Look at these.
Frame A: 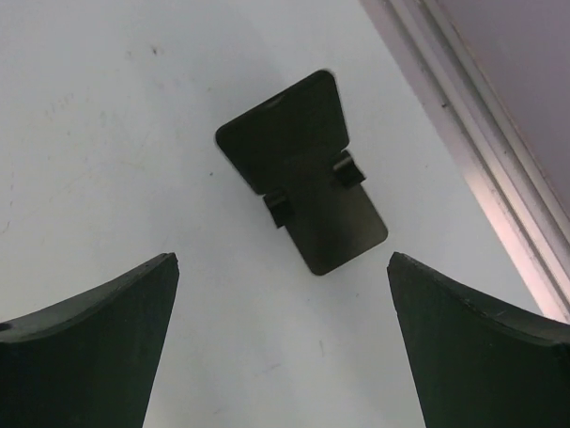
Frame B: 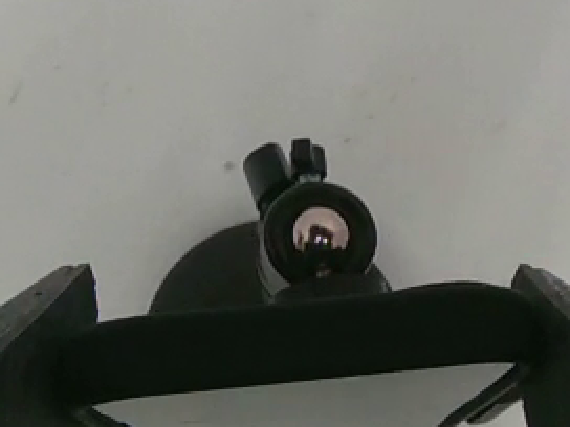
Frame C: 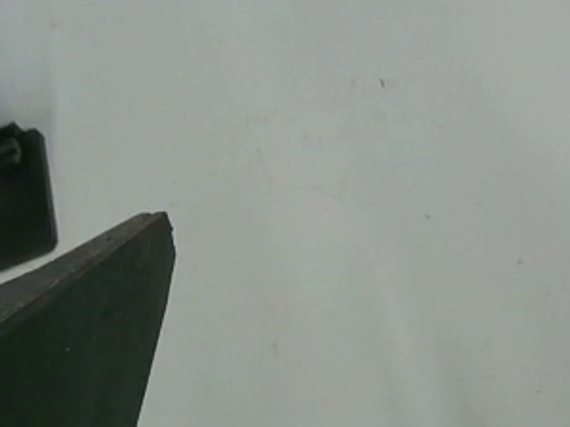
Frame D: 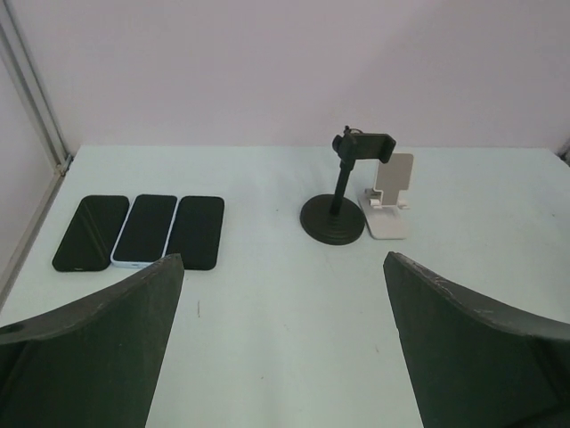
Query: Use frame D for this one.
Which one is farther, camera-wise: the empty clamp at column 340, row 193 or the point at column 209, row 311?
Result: empty clamp at column 340, row 193
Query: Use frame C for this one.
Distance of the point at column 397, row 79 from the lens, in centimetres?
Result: 55.4
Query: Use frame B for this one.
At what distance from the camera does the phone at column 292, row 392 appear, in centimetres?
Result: 13.1
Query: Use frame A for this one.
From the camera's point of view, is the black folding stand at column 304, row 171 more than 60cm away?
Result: nope
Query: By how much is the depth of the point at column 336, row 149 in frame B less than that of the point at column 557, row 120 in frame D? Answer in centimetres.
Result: 43.0
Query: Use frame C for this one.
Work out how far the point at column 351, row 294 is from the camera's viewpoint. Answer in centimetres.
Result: 47.9
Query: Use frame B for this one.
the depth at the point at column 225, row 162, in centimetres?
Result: 38.4
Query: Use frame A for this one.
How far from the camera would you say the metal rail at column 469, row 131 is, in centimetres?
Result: 31.3
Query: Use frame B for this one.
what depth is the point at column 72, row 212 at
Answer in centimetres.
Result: 37.4
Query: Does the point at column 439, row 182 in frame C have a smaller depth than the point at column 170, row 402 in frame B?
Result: nope
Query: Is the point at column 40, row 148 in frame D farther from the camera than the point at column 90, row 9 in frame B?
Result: yep
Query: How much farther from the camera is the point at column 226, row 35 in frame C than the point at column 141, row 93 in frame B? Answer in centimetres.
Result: 22.8
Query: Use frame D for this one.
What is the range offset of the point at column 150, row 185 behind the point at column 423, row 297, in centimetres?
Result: 51.6
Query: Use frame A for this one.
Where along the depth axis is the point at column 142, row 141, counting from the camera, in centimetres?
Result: 31.8
